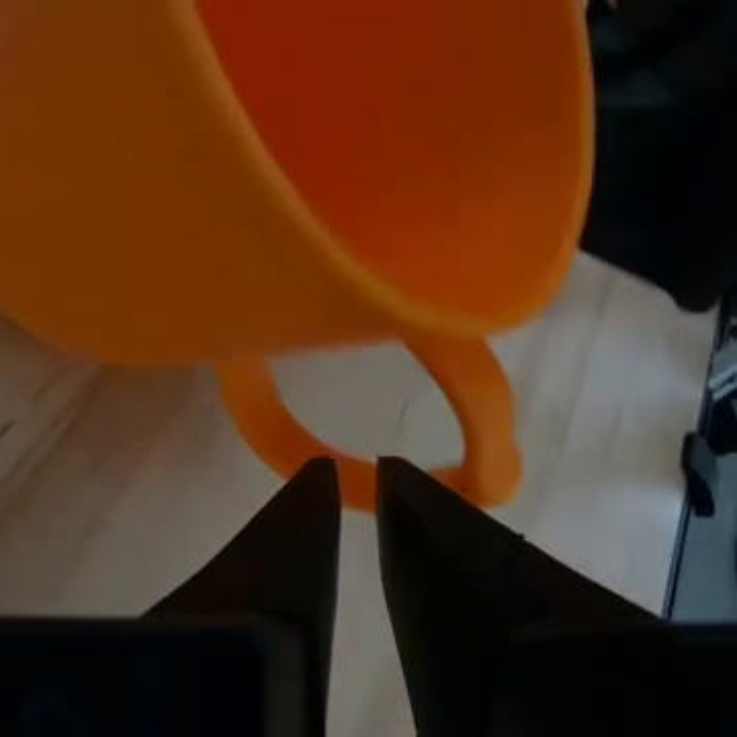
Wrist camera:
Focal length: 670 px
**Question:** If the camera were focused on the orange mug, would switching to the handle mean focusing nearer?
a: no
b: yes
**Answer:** a

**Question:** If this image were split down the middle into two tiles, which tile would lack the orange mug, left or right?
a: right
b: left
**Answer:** a

